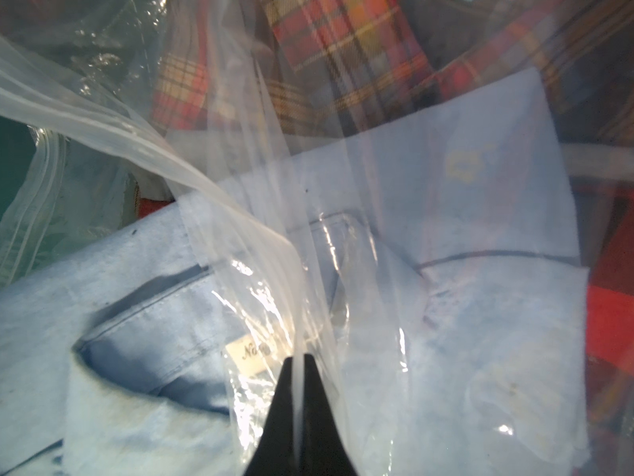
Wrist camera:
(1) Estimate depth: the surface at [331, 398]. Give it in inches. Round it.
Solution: I'd estimate 5 in.
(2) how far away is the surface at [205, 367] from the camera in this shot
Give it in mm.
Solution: It's roughly 125 mm from the lens.
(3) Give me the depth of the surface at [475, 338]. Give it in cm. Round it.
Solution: That's 14 cm.
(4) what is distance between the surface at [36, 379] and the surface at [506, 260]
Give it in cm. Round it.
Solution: 22 cm
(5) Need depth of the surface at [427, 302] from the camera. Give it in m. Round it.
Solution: The depth is 0.13 m.
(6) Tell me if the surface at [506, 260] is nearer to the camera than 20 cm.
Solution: Yes
